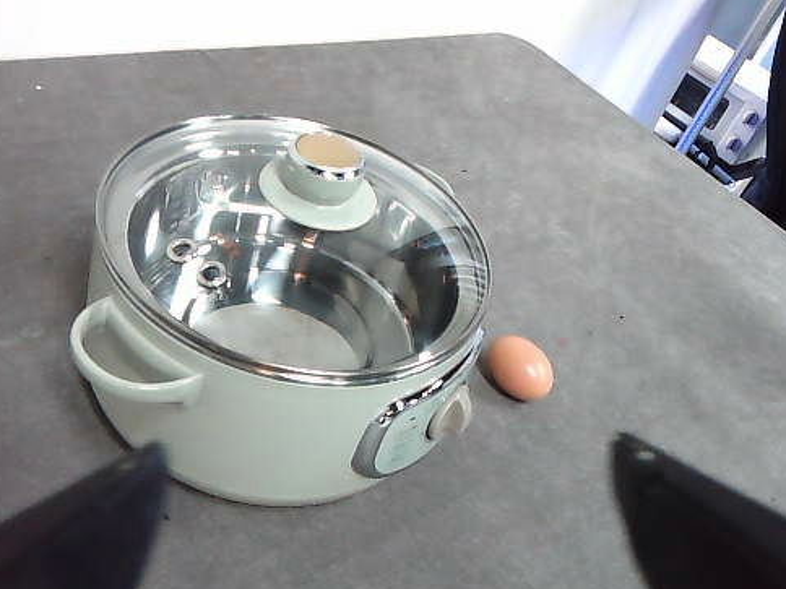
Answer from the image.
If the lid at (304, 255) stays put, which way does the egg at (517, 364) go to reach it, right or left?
Left
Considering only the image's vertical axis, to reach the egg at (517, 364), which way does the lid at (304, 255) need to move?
Down
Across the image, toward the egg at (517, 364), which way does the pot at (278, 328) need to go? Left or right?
Right
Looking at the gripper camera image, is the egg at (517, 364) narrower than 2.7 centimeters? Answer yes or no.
No
